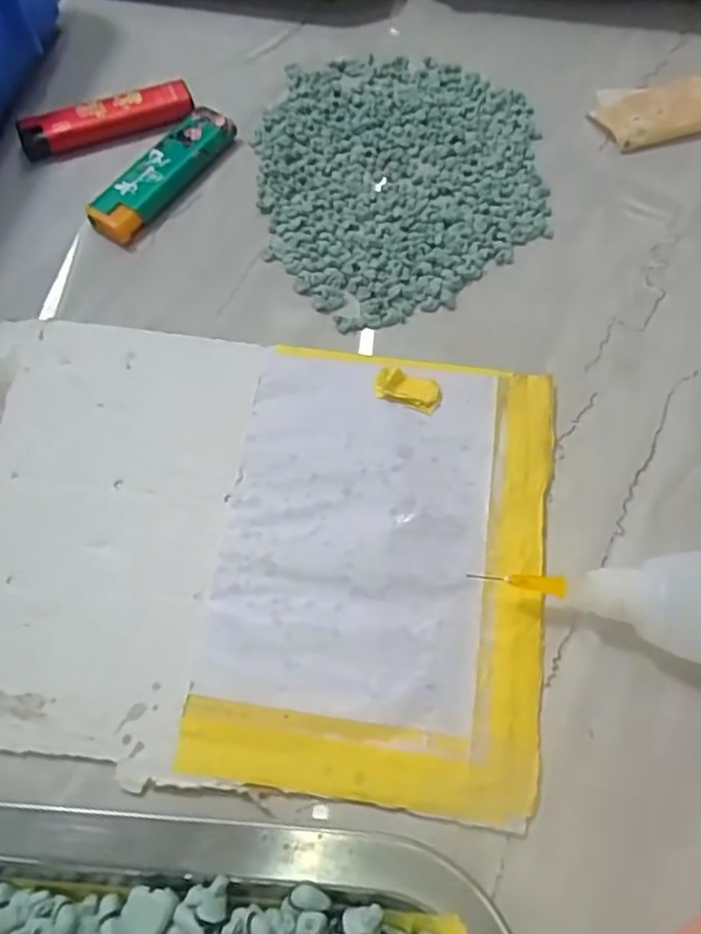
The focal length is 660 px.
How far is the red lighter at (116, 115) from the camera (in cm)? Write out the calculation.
Endpoints: (20, 142), (192, 100)
Real size ≈ 8.3 cm
Apparent size = √((192 − 20)² + (142 − 100)²) = 177 px
Depth = focal length × real size / apparent size = 660 × 8.3 / 177 = 30.9 cm
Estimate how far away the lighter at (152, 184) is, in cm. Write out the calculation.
Endpoints: (100, 233), (223, 115)
Real size ≈ 7.6 cm
Apparent size = √((223 − 100)² + (233 − 115)²) = 170 px
Depth = focal length × real size / apparent size = 660 × 7.6 / 170 = 29.5 cm
